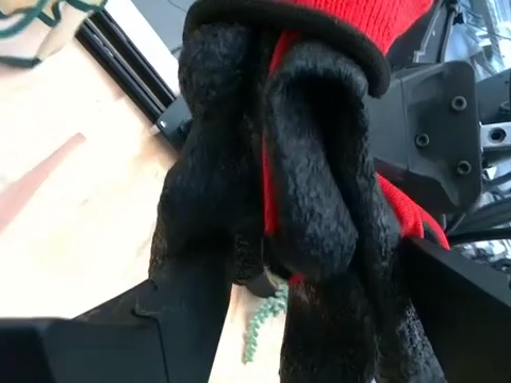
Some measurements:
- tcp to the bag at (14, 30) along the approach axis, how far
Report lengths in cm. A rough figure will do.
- Around 20 cm to go.
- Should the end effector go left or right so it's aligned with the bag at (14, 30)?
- Pretty sure it's left.
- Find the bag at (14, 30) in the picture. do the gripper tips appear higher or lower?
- In the picture, the gripper tips appear lower than the bag at (14, 30).
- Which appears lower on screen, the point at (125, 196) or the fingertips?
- The fingertips are lower in the picture.
